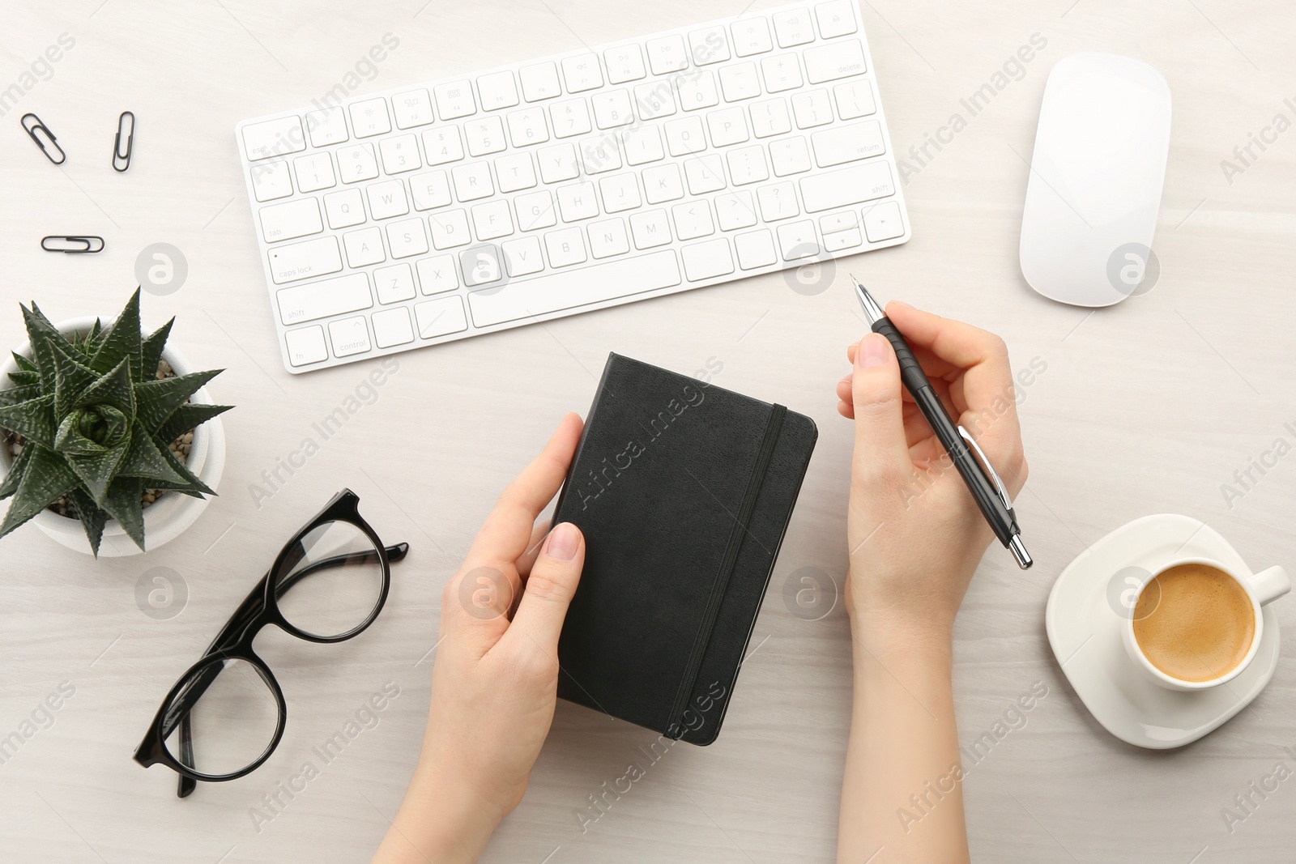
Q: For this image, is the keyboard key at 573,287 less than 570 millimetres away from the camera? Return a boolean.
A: true
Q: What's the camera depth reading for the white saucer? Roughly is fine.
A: 410 millimetres
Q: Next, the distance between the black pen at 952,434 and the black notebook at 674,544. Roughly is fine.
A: 120 millimetres
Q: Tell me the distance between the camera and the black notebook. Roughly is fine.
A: 376 millimetres
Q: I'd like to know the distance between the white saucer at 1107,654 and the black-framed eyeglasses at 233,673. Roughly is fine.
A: 381 millimetres
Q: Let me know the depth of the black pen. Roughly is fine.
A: 374 millimetres
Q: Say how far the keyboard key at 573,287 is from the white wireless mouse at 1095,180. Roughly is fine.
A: 234 millimetres
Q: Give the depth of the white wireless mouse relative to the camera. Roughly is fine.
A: 409 millimetres
